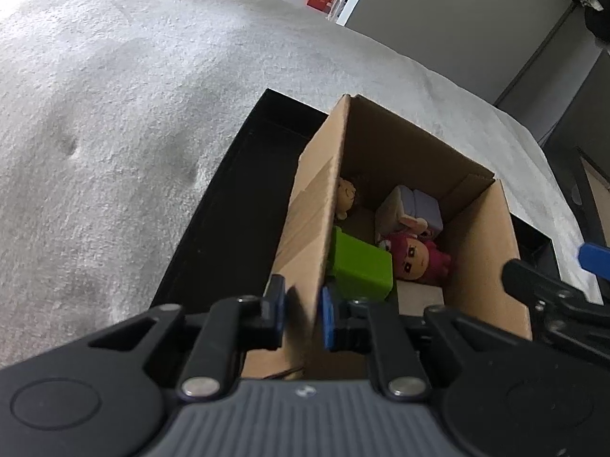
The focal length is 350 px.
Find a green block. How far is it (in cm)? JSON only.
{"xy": [360, 268], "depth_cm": 21.3}
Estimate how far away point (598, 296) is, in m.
0.43
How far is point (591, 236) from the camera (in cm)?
56.5
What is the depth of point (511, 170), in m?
0.57
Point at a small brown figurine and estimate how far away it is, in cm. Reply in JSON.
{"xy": [346, 203], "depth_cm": 27.0}
